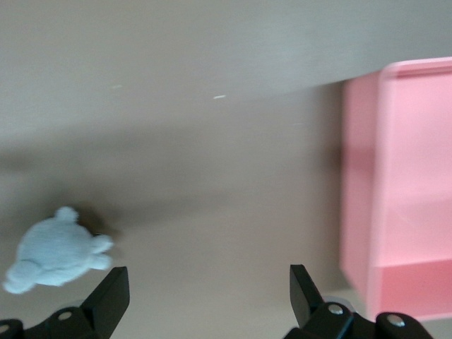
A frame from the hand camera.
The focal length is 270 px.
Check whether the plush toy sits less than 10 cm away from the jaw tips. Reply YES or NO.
NO
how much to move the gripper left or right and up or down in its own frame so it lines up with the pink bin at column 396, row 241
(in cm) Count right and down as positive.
28.4, 8.5
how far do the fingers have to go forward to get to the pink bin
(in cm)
25.9
